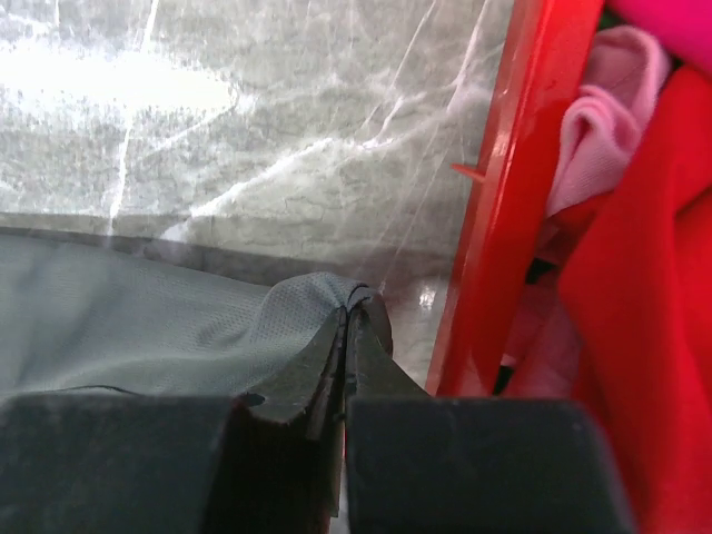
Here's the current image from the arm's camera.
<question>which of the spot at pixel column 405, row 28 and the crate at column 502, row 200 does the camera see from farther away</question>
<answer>the spot at pixel column 405, row 28</answer>
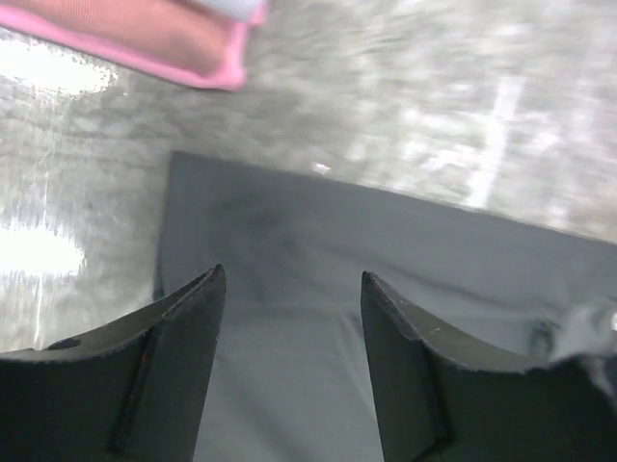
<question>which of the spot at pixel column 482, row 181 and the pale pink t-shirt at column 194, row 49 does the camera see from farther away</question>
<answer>the spot at pixel column 482, row 181</answer>
